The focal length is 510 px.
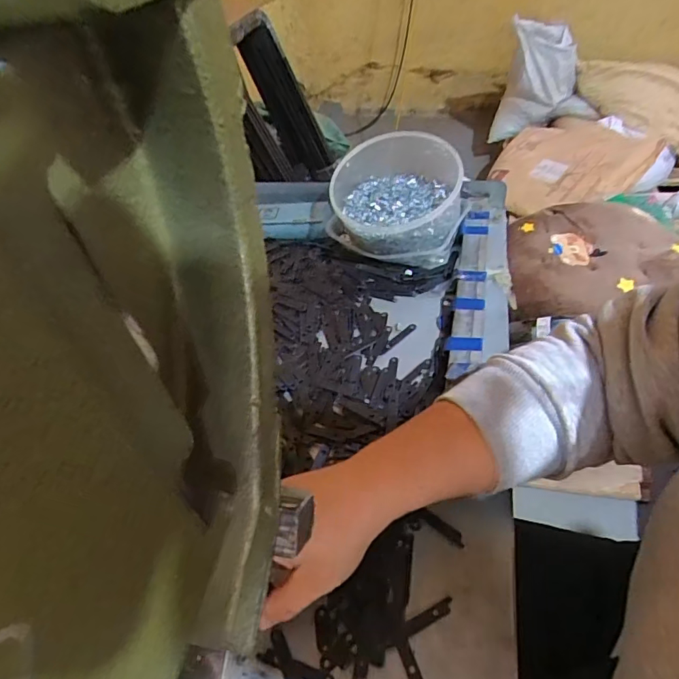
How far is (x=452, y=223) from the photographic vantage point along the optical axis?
0.580m

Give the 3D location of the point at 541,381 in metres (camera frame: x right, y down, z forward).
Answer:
(0.137, 0.028, 0.343)

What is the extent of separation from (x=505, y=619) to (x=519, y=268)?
0.806 meters

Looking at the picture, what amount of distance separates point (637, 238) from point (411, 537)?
3.063ft

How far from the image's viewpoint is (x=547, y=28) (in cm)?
195.0

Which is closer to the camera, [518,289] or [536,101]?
[518,289]

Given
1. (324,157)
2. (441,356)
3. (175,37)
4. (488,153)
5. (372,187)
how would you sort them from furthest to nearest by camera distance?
(488,153) → (324,157) → (372,187) → (441,356) → (175,37)

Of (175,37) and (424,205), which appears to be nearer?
(175,37)

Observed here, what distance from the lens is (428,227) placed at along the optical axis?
0.553 m

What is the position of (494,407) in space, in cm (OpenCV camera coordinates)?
(10.4, 4.6, 34.0)

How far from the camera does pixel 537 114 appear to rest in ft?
6.836

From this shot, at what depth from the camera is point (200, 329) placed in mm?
168

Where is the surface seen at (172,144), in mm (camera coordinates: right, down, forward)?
(-47, -54, 142)

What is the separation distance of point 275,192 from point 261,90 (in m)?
1.265

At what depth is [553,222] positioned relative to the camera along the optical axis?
3.525 ft

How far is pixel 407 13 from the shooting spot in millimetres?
2047

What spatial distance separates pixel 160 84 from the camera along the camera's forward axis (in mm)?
132

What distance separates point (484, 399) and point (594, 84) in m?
2.098

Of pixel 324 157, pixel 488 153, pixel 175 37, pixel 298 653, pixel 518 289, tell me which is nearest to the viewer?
pixel 175 37

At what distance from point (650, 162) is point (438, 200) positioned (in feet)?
5.053

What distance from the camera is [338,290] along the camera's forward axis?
0.581 metres

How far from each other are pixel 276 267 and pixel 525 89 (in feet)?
6.027

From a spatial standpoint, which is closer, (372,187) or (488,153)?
(372,187)
